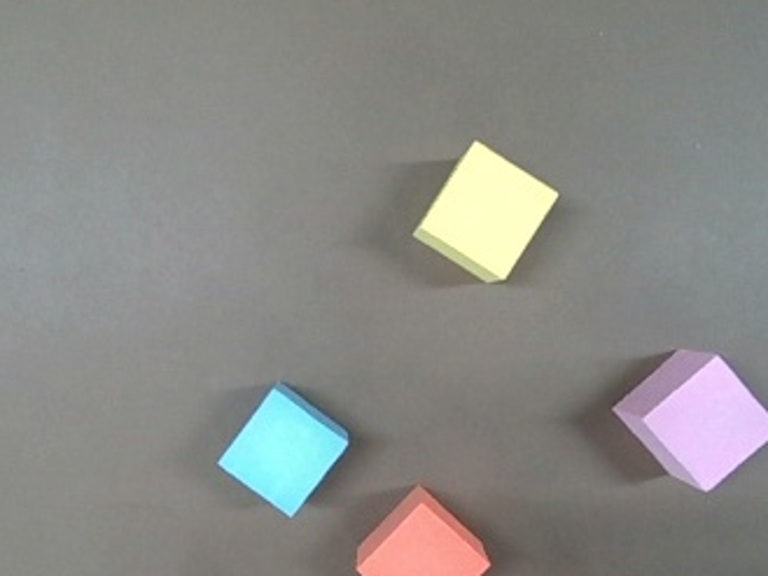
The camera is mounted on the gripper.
Suppose the pink block seen at (694, 413) stays put and the orange block seen at (419, 556) gets nudged toward it. Seen from the camera, does the orange block seen at (419, 556) slide left or right? Format: JSON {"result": "right"}
Which edge of the image, left or right, should be trimmed inward to remove the blue block seen at (288, 444) while keeping the pink block seen at (694, 413)? Format: JSON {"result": "left"}
If the camera image is displayed rotated a half-turn, which side, right or left, would the orange block seen at (419, 556) be on relative to the blue block seen at (288, 444)? Format: JSON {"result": "left"}
